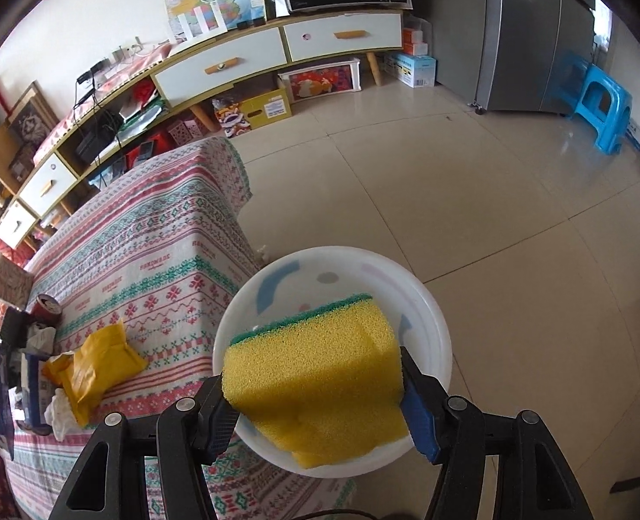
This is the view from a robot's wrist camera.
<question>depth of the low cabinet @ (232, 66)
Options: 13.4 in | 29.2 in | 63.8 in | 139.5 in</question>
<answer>29.2 in</answer>
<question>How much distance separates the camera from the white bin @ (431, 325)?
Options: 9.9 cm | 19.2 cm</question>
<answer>19.2 cm</answer>
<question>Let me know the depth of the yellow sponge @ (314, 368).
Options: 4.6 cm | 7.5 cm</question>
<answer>7.5 cm</answer>
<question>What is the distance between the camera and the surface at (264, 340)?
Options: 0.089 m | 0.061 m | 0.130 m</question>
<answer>0.089 m</answer>
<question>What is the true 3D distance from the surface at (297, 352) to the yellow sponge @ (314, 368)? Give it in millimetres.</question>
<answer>9 mm</answer>
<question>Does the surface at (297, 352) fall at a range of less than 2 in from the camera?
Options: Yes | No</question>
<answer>No</answer>
